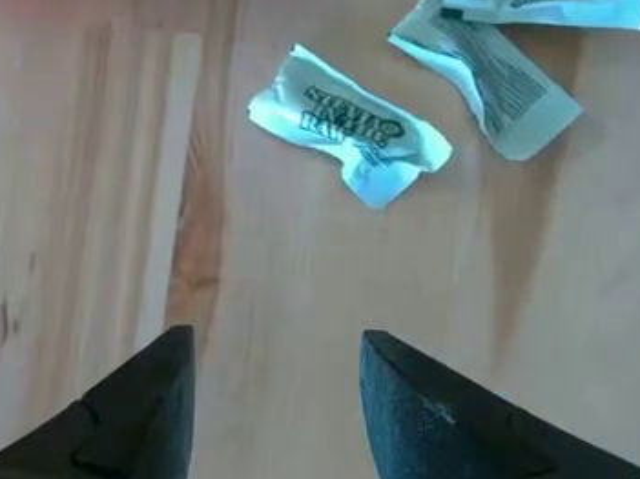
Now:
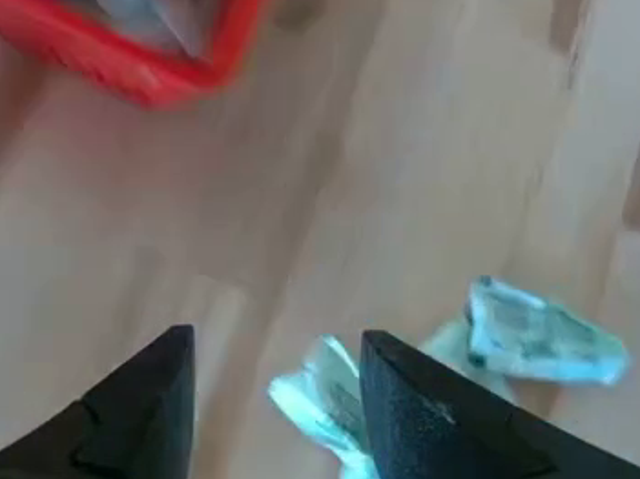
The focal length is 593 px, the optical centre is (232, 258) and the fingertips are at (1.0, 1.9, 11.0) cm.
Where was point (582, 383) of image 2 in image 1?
[603, 28]
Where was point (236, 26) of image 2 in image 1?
out of view
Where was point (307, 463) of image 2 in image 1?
[301, 173]
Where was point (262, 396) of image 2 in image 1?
[242, 122]
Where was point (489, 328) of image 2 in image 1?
out of view
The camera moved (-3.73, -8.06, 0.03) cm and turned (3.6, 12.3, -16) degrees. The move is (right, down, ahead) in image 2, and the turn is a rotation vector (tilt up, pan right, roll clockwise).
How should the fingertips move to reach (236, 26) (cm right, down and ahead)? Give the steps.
Same point in image 1: out of view, so can't triangulate
Estimated depth: about 14.7 cm
Right of the camera = (x - centre x) * depth / focal length = (236 - 232) * 14.7 / 593 = 0.1 cm
Down from the camera = (y - centre y) * depth / focal length = (26 - 258) * 14.7 / 593 = -5.8 cm
From the fingertips = (right, down, depth) - fingertips = (0.1, -5.8, 14.7) - (1.0, 1.9, 11.0) = (-0.9, -7.7, 3.7) cm
Would closing now pinch that exact spot? no
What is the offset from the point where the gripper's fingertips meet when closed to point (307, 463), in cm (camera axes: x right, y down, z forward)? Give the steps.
Same point in image 1: (301, 173)
Lens distortion: small
With the camera's turn undone = (301, 173) rotated by (-3.6, -12.3, 16) degrees = (190, 215)
Shift in y = 215 - 463 = -248 px
Pixels from centre = 215 - 258 = -43 px
Depth = (focal length * move down - pixels from centre * move ahead) / shift = (593 * (-8.06) - (-43) * 0.03) / (-248) = (-4779.58 - (-1.29)) / (-248) = -4778.29 / (-248) = 19.3 cm
Right of the camera = (x - centre x) * depth / focal length = (307 - 232) * 19.3 / 593 = 2.4 cm
Down from the camera = (y - centre y) * depth / focal length = (463 - 258) * 19.3 / 593 = 6.7 cm
From the fingertips = (right, down, depth) - fingertips = (2.4, 6.7, 19.3) - (1.0, 1.9, 11.0) = (1.4, 4.8, 8.3) cm
Would closing now pinch that exact spot? no
